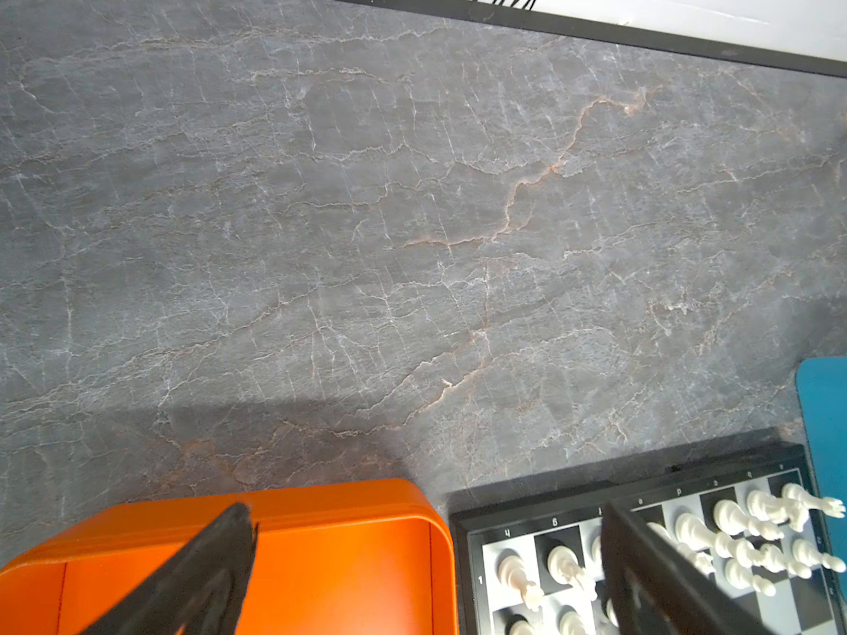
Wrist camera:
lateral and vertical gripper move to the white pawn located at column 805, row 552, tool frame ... Right 10.4 inches, then down 6.7 inches.
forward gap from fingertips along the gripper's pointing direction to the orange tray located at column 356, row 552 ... 2.8 inches.
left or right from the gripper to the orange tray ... Left.
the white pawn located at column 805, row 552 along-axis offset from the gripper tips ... 3.7 inches.
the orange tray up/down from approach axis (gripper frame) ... Down 4.9 inches.
